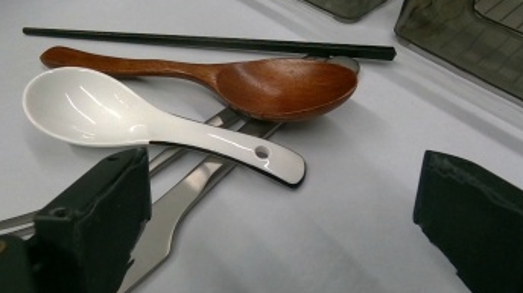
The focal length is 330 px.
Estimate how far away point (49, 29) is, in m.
0.227
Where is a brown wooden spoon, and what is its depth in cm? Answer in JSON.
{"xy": [278, 90], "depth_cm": 15.1}
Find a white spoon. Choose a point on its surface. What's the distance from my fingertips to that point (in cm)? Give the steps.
Where the fingertips would meet: pixel (275, 159), depth ≈ 11.2 cm
White spoon: pixel (82, 107), depth ≈ 15.9 cm
Ahead = object depth − fingertip depth = 15.9 − 11.2 = 4.7 cm
Right of the fingertips ≈ -8.9 cm
Down from the fingertips ≈ -2.2 cm
Distance = √(ahead² + right² + down²) = √(4.7² + (-8.9)² + (-2.2)²) = 10.3 cm
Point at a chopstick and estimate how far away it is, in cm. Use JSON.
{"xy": [320, 49], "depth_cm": 19.1}
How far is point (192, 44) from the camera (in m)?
0.207
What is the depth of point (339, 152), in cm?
15.3
